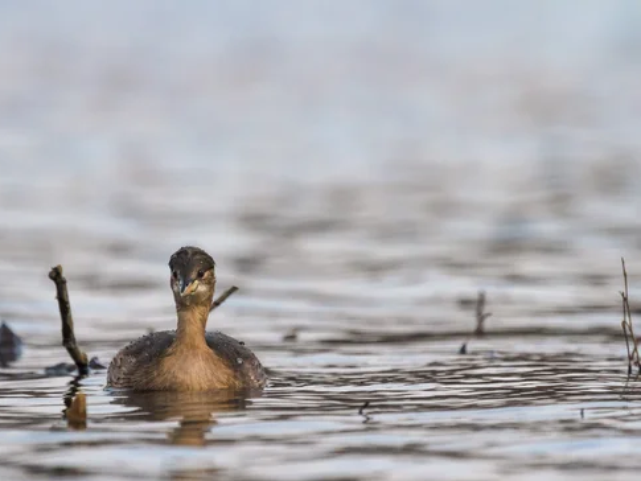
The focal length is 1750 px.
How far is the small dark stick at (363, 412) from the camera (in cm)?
1134.4
